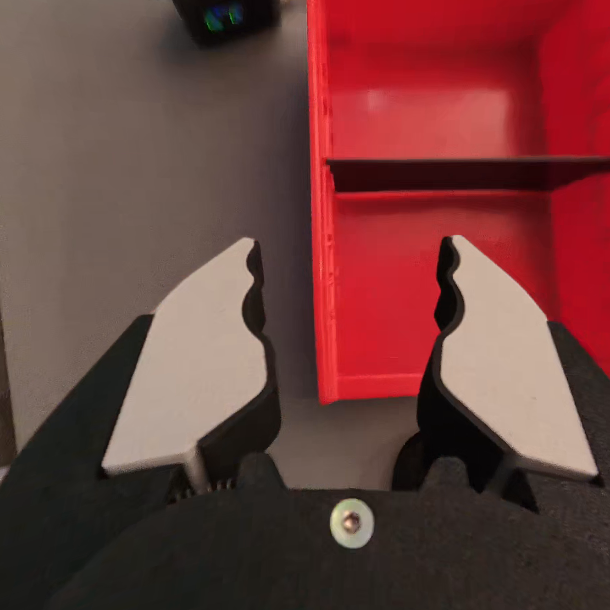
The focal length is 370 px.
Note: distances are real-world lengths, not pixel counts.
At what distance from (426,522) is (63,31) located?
0.410 m

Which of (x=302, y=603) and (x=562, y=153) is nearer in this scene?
(x=302, y=603)

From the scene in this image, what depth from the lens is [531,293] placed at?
0.281 metres

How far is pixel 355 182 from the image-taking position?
0.254 m

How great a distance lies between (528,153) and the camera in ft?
0.900

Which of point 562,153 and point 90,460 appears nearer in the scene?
point 90,460

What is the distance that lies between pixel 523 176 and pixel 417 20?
149mm

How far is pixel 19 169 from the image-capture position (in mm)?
309

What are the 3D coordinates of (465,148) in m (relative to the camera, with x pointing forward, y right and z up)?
(0.279, 0.136, 0.132)

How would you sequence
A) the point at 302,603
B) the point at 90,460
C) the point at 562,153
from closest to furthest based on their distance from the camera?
1. the point at 302,603
2. the point at 90,460
3. the point at 562,153

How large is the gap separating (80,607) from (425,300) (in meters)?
0.271

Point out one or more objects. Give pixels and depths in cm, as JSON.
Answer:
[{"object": "shiny metal screw", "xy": [351, 523], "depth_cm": 5.5}, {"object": "red bin", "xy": [607, 252], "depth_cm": 22.7}]

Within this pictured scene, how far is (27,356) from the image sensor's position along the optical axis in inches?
12.37

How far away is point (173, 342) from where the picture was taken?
8.8 cm

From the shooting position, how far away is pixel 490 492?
2.59 inches

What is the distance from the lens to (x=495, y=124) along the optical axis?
276 millimetres

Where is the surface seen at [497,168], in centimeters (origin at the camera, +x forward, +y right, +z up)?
(22.2, 13.1, 9.2)

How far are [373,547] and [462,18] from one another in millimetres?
344
